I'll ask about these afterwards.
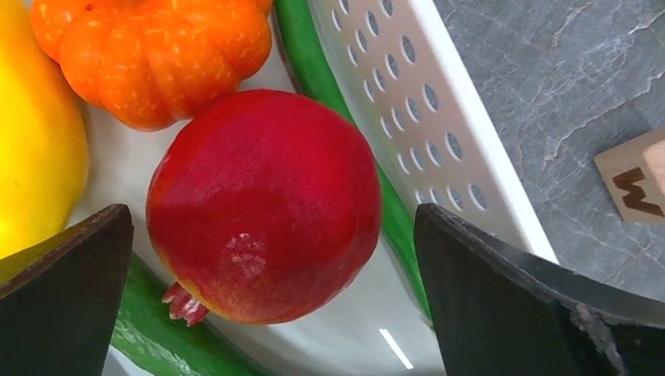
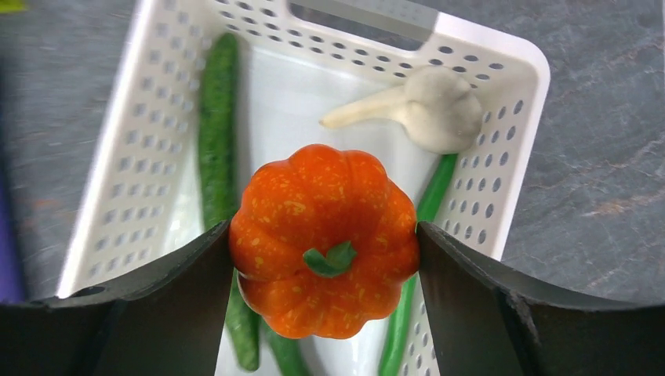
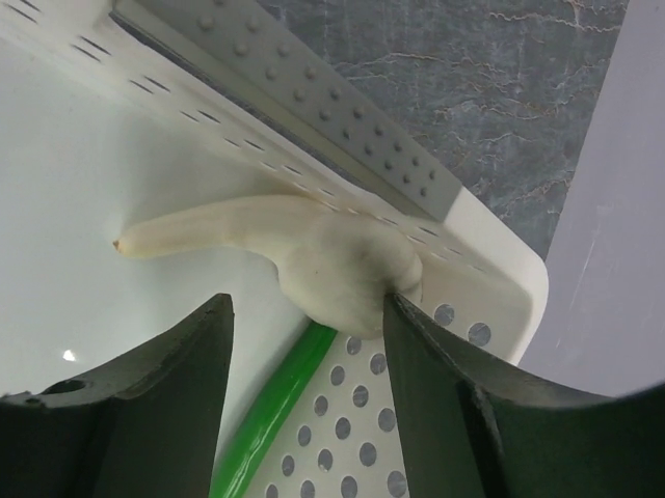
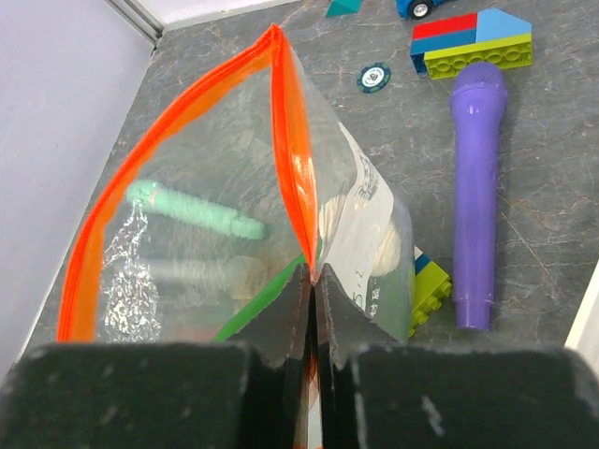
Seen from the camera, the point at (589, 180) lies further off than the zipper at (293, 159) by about 0.189m.
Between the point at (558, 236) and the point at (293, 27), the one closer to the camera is the point at (558, 236).
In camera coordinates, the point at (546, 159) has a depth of 0.333m.
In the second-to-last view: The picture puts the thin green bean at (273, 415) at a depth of 0.191m.
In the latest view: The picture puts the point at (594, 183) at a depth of 0.308m.
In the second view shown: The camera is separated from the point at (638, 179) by 0.260m.
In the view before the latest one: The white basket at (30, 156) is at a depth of 0.123m.
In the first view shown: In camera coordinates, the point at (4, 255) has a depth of 0.154m.
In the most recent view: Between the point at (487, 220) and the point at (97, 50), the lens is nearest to the point at (487, 220).
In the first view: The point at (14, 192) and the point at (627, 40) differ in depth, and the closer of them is the point at (14, 192).
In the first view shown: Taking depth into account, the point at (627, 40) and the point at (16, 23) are 0.241m apart.
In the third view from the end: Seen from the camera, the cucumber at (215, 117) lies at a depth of 0.222m.
